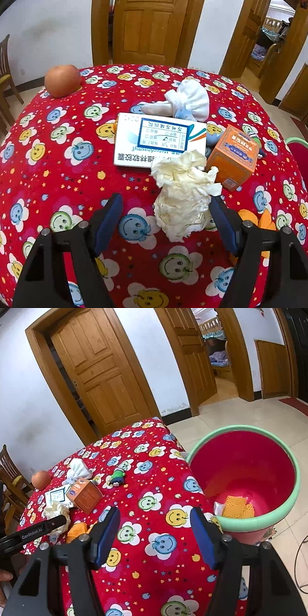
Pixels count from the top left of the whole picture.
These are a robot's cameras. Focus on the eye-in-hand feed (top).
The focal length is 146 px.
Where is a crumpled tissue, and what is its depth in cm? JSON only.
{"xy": [185, 192], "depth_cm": 10.1}
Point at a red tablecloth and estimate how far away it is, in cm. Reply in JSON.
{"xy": [51, 170], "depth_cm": 12.8}
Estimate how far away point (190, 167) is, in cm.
11.2
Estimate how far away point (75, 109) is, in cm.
18.8
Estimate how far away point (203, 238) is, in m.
0.115
